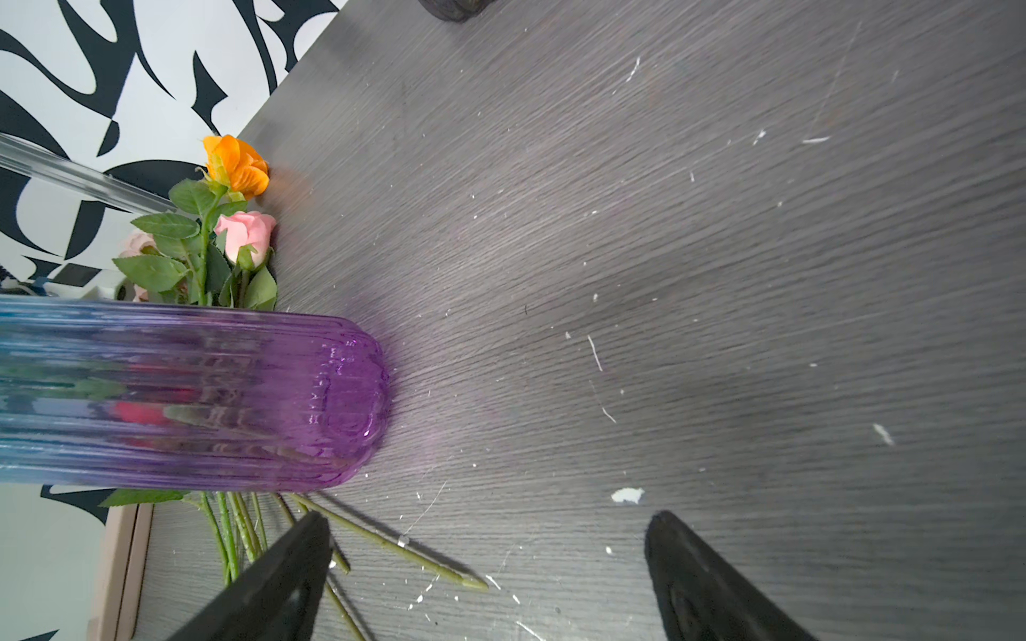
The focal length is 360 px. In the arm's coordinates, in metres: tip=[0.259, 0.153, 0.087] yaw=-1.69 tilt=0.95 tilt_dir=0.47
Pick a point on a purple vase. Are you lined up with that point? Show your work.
Purple vase: pixel (172, 397)
Where the gripper would land if lowered vertically: (601, 490)
Gap right in the image ~ -0.160 m
Gap up in the image ~ 0.039 m
Image right, in the arm's axes = (cos(yaw), sin(yaw)) = (cos(-1.69), sin(-1.69)) = (-0.119, -0.993)
Image up, in the arm's axes = (-sin(yaw), cos(yaw)) = (0.993, -0.119)
Move = gap right * image right + gap up * image up = -0.160 * (-0.119, -0.993) + 0.039 * (0.993, -0.119) = (0.058, 0.154) m
Target = tip + move = (0.259, 0.153) + (0.058, 0.154) = (0.317, 0.307) m
Distance to move = sqrt(0.058**2 + 0.154**2) = 0.165 m
Lined up (within 0.02 m)? 0.165 >= 0.02, so no
